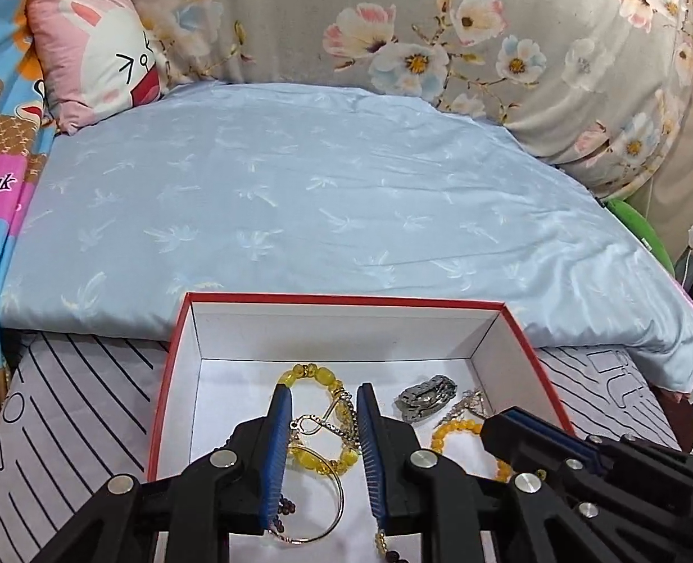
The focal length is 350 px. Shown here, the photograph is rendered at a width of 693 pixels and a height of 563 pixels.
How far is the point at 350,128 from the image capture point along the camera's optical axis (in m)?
0.657

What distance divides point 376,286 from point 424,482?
0.719 ft

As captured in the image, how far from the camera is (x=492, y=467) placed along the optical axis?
20.5 centimetres

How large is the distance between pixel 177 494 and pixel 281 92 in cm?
89.1

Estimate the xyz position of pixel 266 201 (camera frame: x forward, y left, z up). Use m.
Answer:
(0.350, 0.083, 0.085)

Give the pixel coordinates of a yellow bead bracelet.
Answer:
[320, 376]

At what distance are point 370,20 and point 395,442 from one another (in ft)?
3.138

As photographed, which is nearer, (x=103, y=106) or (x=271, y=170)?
(x=271, y=170)

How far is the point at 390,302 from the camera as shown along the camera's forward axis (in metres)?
0.229

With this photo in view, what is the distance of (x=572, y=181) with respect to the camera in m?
0.909

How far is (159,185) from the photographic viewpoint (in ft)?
1.113

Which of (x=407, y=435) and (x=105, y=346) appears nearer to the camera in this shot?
(x=407, y=435)

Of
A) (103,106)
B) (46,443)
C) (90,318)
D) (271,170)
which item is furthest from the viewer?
(103,106)

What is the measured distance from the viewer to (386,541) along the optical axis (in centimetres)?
15.7

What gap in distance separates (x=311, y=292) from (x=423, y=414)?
123mm

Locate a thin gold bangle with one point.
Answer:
[331,506]

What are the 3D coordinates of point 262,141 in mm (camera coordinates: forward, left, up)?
(501, 128, 222)

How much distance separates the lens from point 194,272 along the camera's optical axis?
0.248 metres

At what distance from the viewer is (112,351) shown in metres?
0.213
